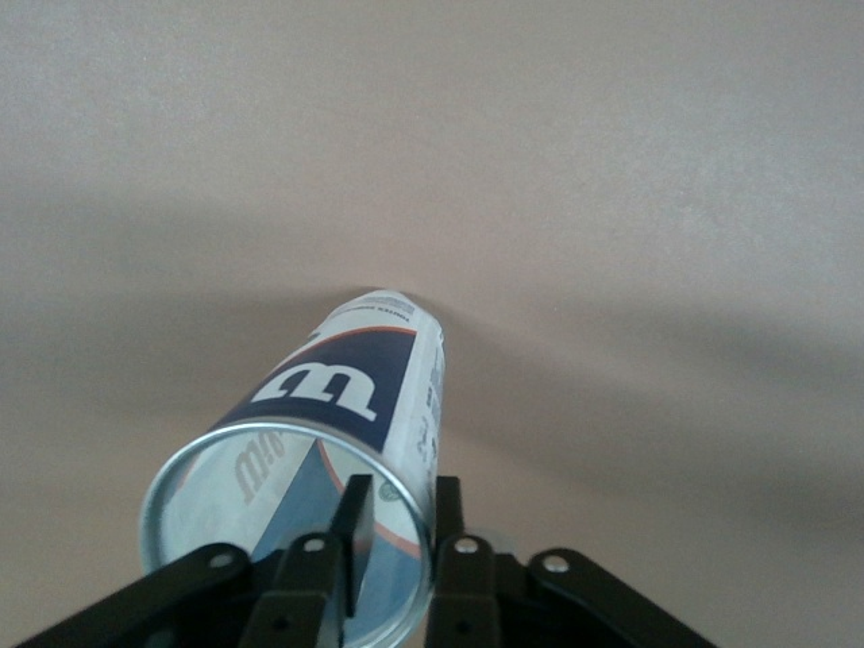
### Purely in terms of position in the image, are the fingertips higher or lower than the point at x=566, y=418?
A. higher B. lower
B

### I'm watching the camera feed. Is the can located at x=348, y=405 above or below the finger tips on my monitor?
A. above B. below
A

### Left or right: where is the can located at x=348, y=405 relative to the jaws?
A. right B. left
B

